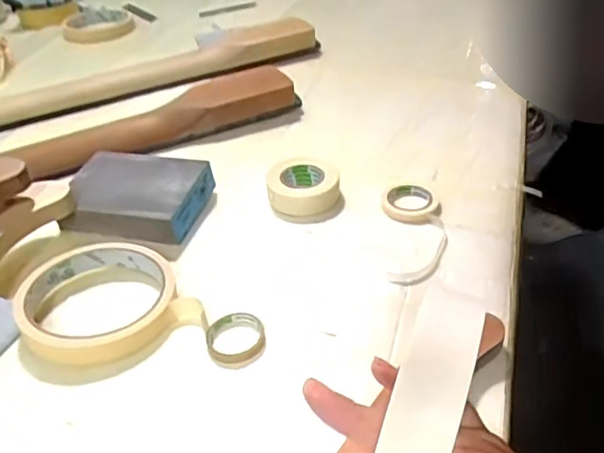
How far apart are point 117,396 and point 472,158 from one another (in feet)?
1.128

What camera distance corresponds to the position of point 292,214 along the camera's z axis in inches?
17.58

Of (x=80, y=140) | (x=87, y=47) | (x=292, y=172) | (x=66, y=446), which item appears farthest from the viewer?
(x=87, y=47)

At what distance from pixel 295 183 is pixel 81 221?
0.162 m

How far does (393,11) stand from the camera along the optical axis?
913 millimetres

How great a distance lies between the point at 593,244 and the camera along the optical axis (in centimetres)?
139.5

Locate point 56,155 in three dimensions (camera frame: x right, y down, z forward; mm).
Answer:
(-219, -63, 544)

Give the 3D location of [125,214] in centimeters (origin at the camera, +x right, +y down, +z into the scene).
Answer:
(-12.5, -0.8, 42.9)

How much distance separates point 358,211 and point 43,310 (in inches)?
8.91

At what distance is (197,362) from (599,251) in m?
1.304

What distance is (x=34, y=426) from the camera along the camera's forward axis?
1.056 feet

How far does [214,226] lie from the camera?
44.9 centimetres

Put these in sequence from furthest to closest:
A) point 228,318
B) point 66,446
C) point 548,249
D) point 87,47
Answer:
1. point 548,249
2. point 87,47
3. point 228,318
4. point 66,446

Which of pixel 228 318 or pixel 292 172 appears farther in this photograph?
pixel 292 172

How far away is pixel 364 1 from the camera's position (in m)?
0.939

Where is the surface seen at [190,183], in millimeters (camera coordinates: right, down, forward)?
(-83, -32, 447)

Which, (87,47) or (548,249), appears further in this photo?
(548,249)

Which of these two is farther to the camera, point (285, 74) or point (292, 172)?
point (285, 74)

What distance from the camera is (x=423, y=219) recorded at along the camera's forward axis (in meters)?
0.433

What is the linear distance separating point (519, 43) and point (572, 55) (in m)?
0.101

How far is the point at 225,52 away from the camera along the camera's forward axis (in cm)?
63.2

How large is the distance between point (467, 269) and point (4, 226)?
1.008 ft

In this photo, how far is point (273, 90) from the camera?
0.541 m
